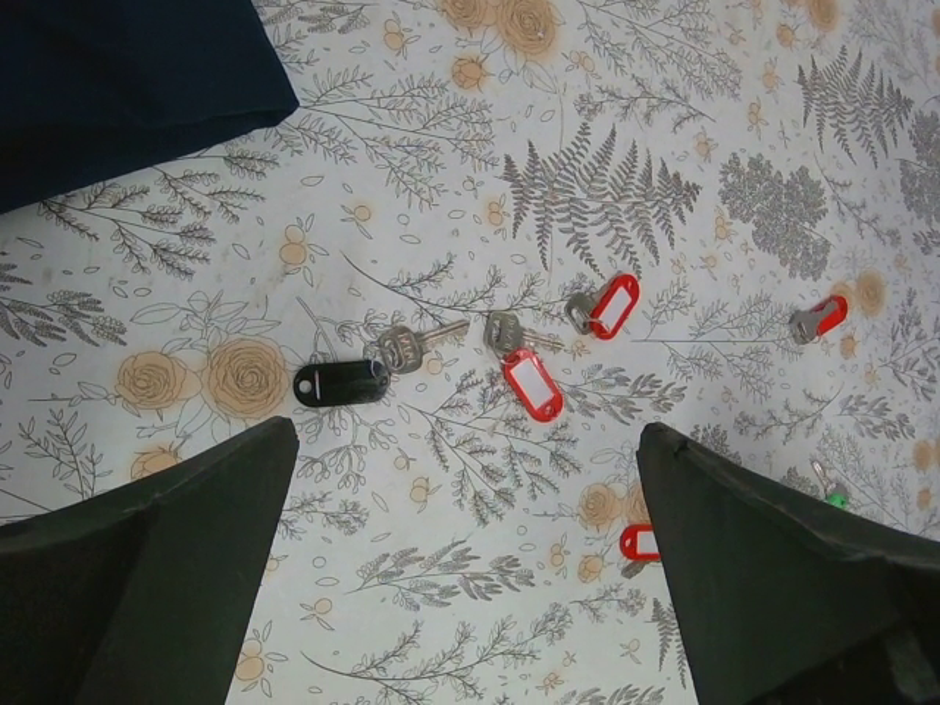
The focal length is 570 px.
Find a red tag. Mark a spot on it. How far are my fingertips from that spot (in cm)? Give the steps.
Where the fingertips would meet: at (458, 431), depth ≈ 14.9 cm
Red tag: at (536, 389), depth ≈ 33.5 cm
Ahead = object depth − fingertip depth = 33.5 − 14.9 = 18.6 cm
Right of the fingertips ≈ 4.1 cm
Down from the fingertips ≈ -0.1 cm
Total distance = √(ahead² + right² + down²) = √(18.6² + 4.1² + (-0.1)²) = 19.0 cm
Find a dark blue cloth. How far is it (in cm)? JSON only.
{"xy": [119, 87], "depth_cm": 23.0}
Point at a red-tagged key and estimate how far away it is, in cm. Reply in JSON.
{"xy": [602, 315], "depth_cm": 35.5}
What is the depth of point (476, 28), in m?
0.326
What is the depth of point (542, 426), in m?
0.341
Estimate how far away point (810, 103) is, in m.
0.450
